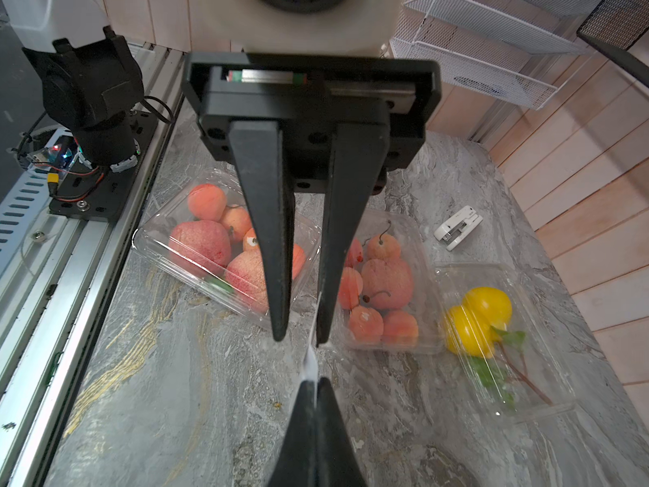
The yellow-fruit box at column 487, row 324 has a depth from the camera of 0.342 m.
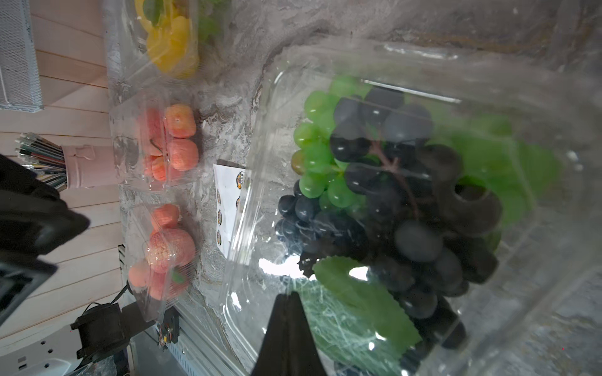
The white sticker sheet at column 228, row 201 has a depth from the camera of 0.291 m.
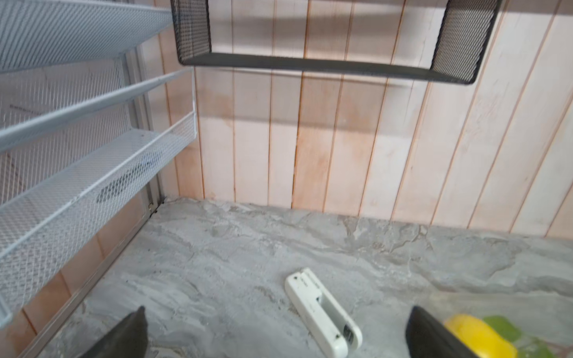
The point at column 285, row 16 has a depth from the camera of 0.379 m.
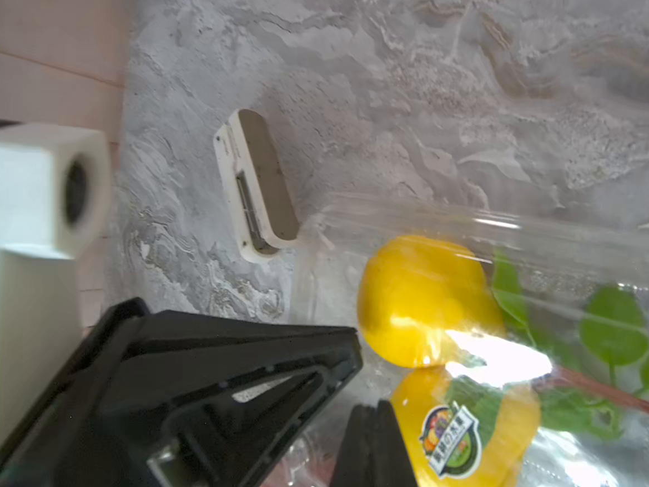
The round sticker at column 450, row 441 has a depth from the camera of 0.130 m.
